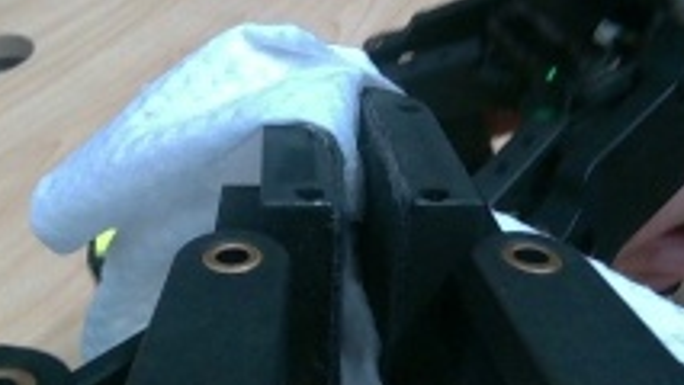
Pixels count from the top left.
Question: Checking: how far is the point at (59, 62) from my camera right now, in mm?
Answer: 407 millimeters, roughly.

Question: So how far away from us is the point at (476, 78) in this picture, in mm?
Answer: Around 207 millimeters.

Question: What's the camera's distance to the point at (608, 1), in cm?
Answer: Roughly 16.4 centimeters from the viewpoint.

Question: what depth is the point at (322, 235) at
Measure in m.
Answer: The point at (322, 235) sits about 0.079 meters away.

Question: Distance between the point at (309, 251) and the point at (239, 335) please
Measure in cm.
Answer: Estimated: 1.9 centimeters.

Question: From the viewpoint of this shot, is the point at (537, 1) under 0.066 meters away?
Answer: nope

